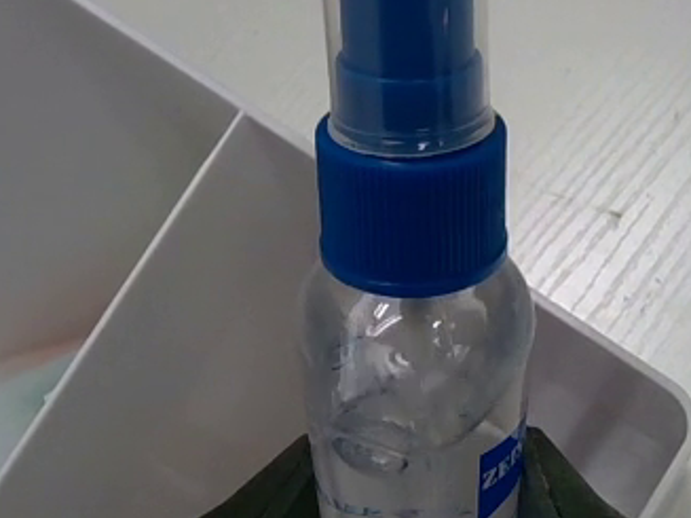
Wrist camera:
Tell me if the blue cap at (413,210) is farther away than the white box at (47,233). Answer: No
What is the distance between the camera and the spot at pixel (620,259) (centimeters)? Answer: 24.1
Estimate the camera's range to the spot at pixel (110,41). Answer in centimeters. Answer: 16.9
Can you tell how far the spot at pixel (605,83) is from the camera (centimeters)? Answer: 26.3
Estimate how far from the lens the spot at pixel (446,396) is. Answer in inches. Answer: 4.2
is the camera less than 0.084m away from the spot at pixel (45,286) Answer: No
